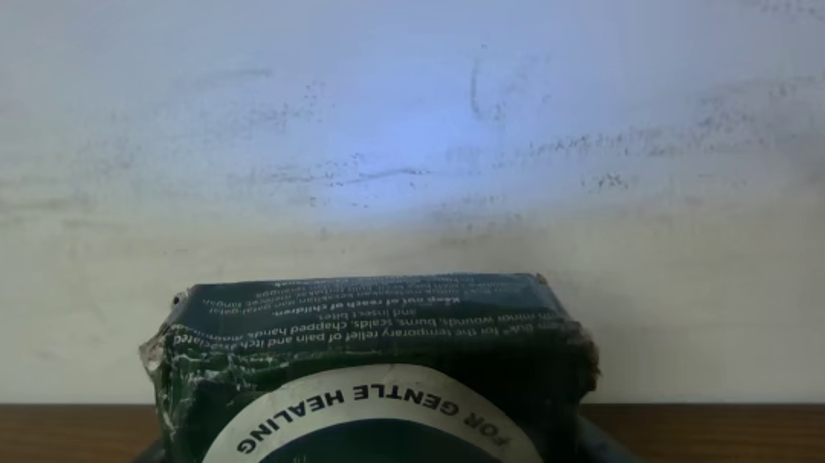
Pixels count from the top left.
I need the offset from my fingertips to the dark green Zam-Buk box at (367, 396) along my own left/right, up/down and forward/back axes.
Estimate: 2 millimetres to the right, 30 millimetres up and 20 millimetres back.
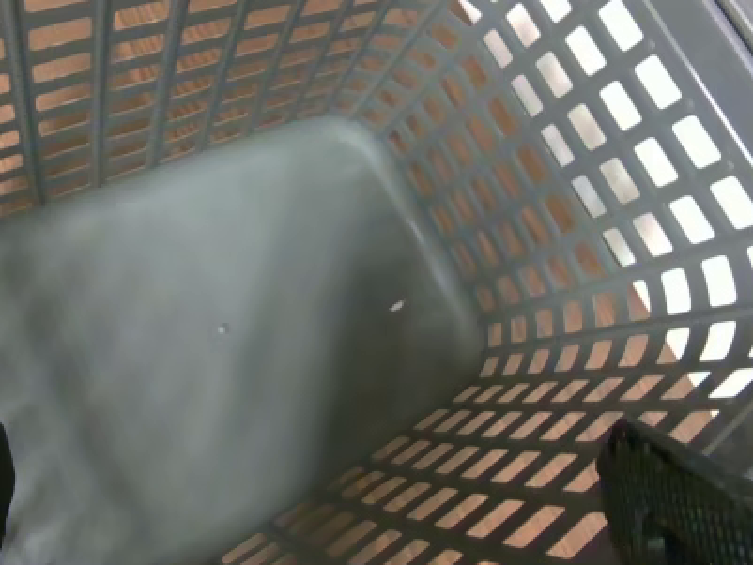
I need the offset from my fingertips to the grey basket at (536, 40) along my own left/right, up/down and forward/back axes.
Estimate: 138 millimetres to the right, 22 millimetres up and 302 millimetres forward.
